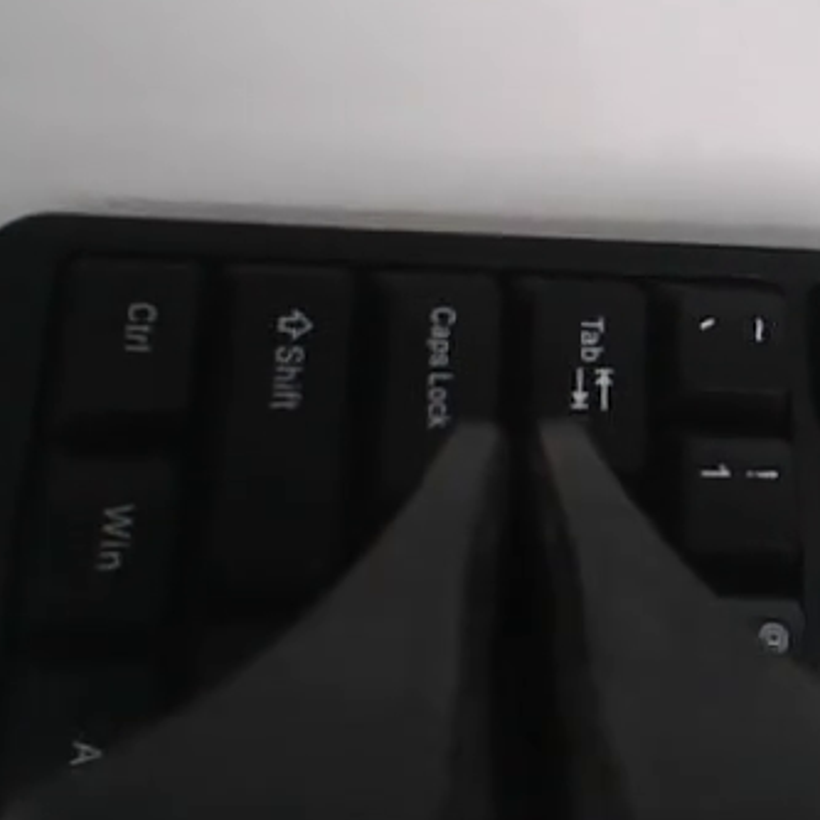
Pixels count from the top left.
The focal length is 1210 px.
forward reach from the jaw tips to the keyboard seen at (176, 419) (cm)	3.0
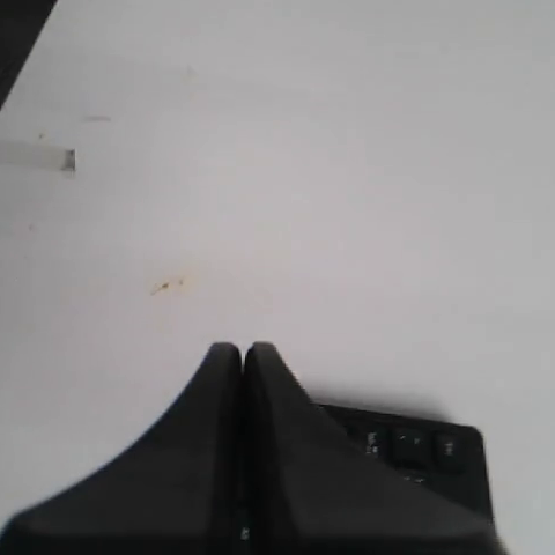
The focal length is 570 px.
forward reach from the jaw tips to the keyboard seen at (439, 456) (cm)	12.4
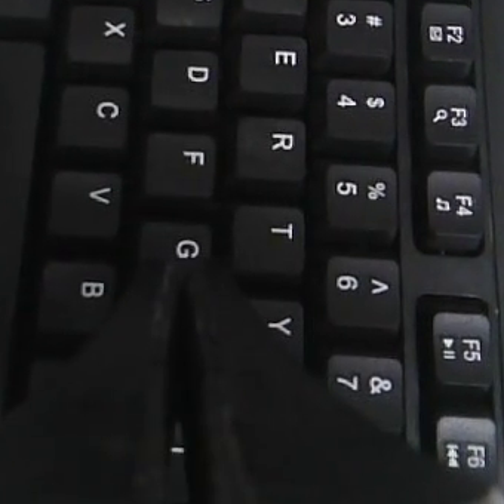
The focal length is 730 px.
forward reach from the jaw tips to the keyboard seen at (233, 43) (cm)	5.9
